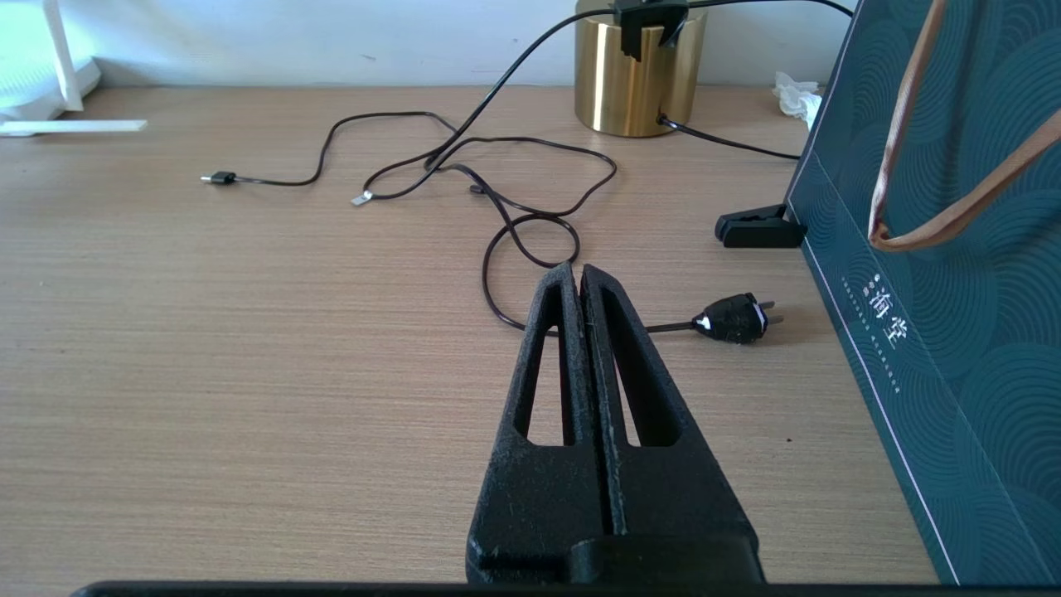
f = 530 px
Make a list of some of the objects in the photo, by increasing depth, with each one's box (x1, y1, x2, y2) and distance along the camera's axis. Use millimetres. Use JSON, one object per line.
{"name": "dark teal gift bag", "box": [787, 0, 1061, 585], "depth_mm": 236}
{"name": "black power plug", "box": [692, 293, 783, 344], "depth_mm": 315}
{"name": "black plastic clip", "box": [715, 204, 807, 248], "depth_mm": 375}
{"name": "black cable", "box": [439, 137, 618, 331], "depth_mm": 437}
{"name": "gold metal lamp base", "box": [575, 0, 706, 137], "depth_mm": 465}
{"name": "black cable", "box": [363, 9, 613, 200], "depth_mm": 484}
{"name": "crumpled white tissue", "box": [773, 71, 821, 129], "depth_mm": 500}
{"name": "white router", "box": [0, 0, 146, 136], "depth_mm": 522}

